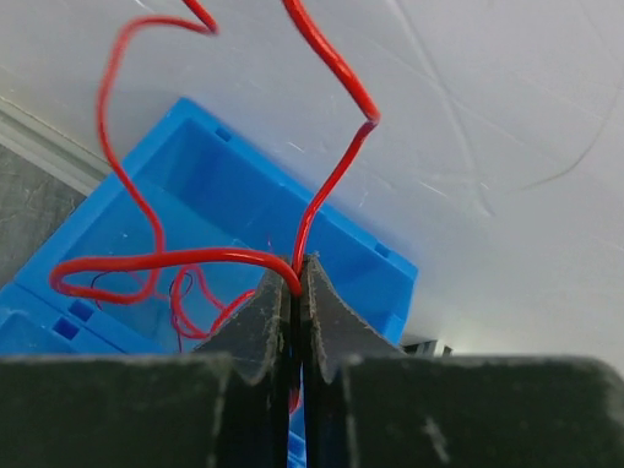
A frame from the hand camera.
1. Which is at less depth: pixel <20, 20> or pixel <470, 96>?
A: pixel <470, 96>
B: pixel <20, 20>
A: pixel <470, 96>
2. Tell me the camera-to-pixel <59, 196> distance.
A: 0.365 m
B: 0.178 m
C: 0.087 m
A: 0.365 m
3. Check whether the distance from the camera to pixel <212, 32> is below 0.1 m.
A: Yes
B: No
B: No
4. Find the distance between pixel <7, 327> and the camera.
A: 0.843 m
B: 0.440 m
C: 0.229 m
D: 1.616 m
C: 0.229 m
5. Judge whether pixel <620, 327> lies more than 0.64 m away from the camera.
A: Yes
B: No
B: No
